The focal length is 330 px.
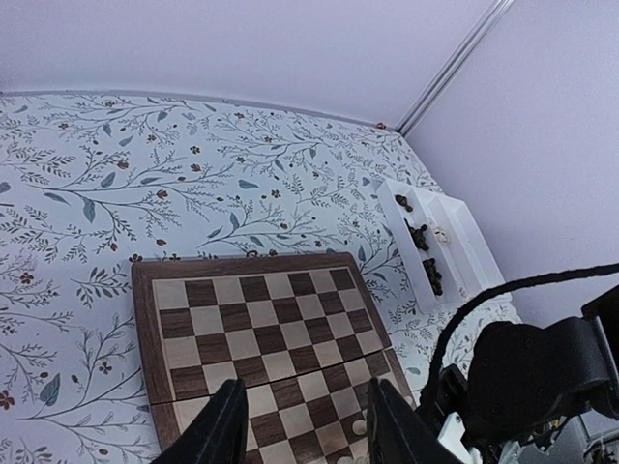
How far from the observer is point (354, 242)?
513mm

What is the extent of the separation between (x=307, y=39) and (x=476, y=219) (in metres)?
0.60

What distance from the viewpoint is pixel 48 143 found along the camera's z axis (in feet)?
1.15

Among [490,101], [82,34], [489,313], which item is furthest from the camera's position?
[490,101]

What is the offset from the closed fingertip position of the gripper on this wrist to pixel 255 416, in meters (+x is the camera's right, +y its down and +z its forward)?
(-0.047, 0.122, 0.173)

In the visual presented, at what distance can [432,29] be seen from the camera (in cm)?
65.1

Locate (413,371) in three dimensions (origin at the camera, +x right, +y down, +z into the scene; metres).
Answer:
(0.147, 0.199, 0.409)

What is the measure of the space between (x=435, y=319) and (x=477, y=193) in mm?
432

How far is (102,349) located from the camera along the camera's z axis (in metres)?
0.26

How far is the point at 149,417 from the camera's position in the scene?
0.24 metres

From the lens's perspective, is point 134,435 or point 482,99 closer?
point 134,435

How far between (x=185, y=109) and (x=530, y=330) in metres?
0.56

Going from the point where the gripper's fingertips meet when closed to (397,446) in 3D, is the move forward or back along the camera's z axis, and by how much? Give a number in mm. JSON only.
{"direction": "back", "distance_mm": 29}

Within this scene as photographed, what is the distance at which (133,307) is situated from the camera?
0.28 metres

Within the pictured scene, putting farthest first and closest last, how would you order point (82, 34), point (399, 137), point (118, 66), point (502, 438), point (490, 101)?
point (399, 137) → point (490, 101) → point (118, 66) → point (82, 34) → point (502, 438)

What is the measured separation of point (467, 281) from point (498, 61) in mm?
564

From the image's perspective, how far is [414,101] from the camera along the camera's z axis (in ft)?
2.82

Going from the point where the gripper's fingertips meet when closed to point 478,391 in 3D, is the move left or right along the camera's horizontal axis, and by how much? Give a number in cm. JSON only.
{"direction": "right", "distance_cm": 9.2}

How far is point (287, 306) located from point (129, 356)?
178 millimetres

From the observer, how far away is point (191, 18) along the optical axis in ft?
1.46

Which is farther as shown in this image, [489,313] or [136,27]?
[489,313]

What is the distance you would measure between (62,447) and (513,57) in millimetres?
1051

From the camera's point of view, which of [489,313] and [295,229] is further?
[489,313]

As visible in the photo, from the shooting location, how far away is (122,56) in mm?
444

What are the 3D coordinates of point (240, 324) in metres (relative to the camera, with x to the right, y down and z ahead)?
(-0.067, 0.098, 0.319)

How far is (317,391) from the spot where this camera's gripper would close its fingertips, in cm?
24.5

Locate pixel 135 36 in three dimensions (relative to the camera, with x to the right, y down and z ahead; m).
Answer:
(-0.278, -0.311, 0.425)
